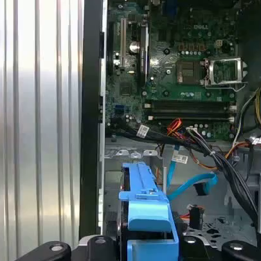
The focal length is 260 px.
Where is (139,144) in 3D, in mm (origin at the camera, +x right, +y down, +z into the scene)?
(15, 25, 459)

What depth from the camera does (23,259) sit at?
0.318 ft

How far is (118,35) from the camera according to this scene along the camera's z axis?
446 millimetres

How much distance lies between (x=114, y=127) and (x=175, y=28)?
0.212 metres

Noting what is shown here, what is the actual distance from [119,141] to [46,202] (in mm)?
175

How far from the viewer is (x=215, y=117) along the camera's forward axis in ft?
1.464

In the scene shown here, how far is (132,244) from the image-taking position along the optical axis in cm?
10.4

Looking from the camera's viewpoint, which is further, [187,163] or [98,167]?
[187,163]

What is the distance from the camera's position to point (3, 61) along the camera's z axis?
1.509 ft

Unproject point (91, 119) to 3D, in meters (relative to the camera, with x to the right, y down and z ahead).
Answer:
(-0.045, -0.012, 0.292)

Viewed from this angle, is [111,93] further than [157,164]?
Yes

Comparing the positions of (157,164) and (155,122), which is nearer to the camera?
(157,164)

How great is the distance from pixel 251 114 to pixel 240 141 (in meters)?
0.054

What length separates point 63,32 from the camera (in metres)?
0.466

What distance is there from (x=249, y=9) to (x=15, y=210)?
1.784ft

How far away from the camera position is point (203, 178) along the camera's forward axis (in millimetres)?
360

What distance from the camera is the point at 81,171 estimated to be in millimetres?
292
